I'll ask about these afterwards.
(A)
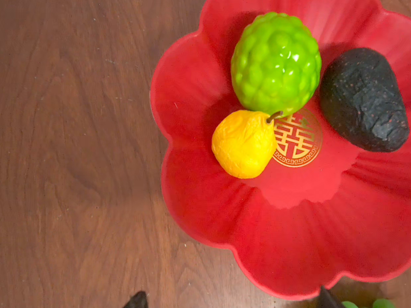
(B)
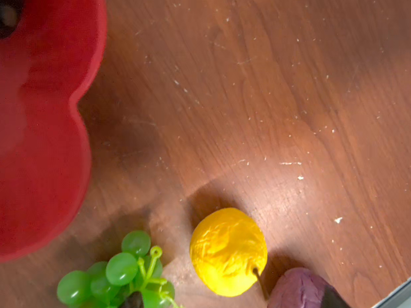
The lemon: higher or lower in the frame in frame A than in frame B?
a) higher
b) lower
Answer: a
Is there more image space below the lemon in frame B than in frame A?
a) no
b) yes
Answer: a
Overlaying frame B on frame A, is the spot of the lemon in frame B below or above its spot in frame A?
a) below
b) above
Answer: a
